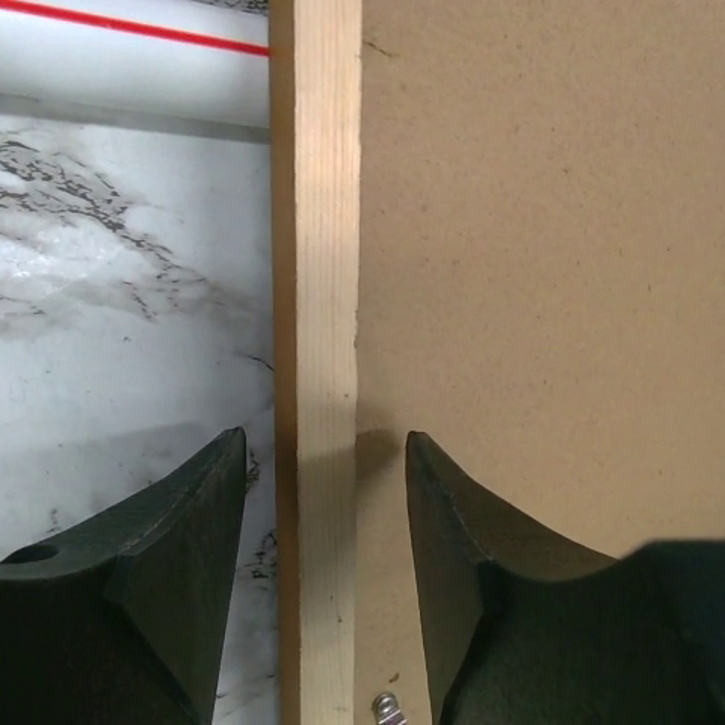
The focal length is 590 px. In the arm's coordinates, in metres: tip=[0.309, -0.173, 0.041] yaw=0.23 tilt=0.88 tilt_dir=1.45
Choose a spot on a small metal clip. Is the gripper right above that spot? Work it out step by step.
Small metal clip: pixel (385, 698)
Spot straight below the gripper: (325, 444)
Gap right in the picture: about 0.026 m
Gap up in the picture: about -0.084 m
Picture right, in the arm's axes = (cos(yaw), sin(yaw)) = (cos(0.23), sin(0.23)) = (0.974, 0.228)
Picture up, in the arm's axes = (-sin(yaw), cos(yaw)) = (-0.228, 0.974)
Move = gap right * picture right + gap up * picture up = 0.026 * (0.974, 0.228) + (-0.084) * (-0.228, 0.974) = (0.044, -0.076) m
Goal = tip + move = (0.309, -0.173) + (0.044, -0.076) = (0.353, -0.249) m
Length of the move = sqrt(0.044^2 + (-0.076)^2) = 0.088 m
Lined up (within 0.02 m)? 0.088 >= 0.02, so no
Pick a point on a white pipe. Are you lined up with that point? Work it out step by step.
White pipe: pixel (9, 46)
Spot straight below the gripper: (325, 444)
Gap right in the picture: about -0.067 m
Gap up in the picture: about 0.086 m
Picture right, in the arm's axes = (cos(yaw), sin(yaw)) = (cos(0.23), sin(0.23)) = (0.974, 0.228)
Picture up, in the arm's axes = (-sin(yaw), cos(yaw)) = (-0.228, 0.974)
Move = gap right * picture right + gap up * picture up = -0.067 * (0.974, 0.228) + 0.086 * (-0.228, 0.974) = (-0.085, 0.068) m
Goal = tip + move = (0.309, -0.173) + (-0.085, 0.068) = (0.224, -0.105) m
Length of the move = sqrt((-0.085)^2 + 0.068^2) = 0.109 m
Lined up (within 0.02 m)? 0.109 >= 0.02, so no
